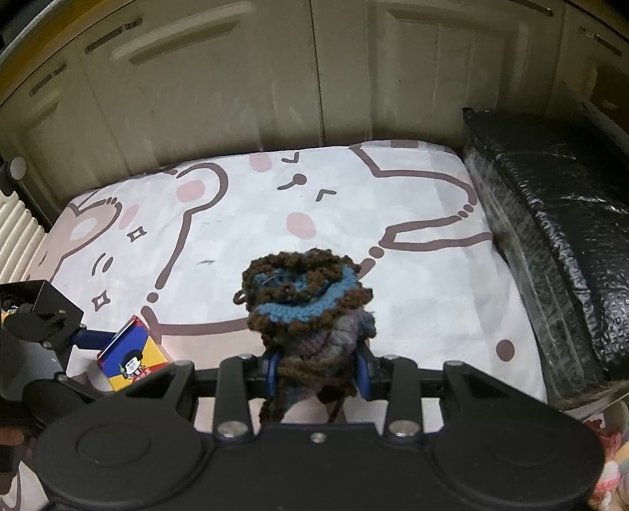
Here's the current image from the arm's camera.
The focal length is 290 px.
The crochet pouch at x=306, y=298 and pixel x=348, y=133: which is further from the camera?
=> pixel x=348, y=133
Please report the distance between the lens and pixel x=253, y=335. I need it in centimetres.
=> about 23.4 cm
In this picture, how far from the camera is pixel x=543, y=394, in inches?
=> about 7.1 in
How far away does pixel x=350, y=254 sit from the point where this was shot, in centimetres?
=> about 27.5 cm
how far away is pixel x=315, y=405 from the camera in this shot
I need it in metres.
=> about 0.198 m
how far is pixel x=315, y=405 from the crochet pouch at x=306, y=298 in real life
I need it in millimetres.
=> about 114 mm
